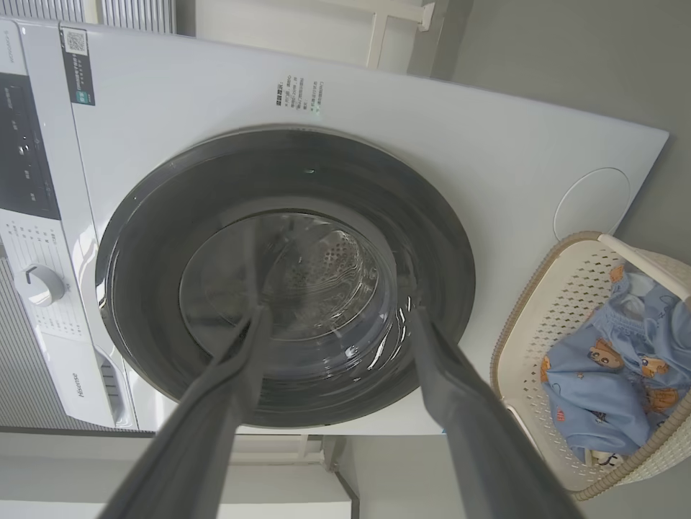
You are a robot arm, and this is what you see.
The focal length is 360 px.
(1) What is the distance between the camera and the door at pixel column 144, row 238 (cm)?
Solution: approximately 36.9cm
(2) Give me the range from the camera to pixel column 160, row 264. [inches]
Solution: approximately 15.7in
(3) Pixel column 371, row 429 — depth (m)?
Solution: approximately 0.635m
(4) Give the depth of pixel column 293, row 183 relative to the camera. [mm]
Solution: approximately 360mm
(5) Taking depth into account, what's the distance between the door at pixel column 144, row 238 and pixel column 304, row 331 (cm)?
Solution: approximately 27.3cm
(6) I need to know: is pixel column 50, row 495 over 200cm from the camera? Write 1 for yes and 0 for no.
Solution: 0
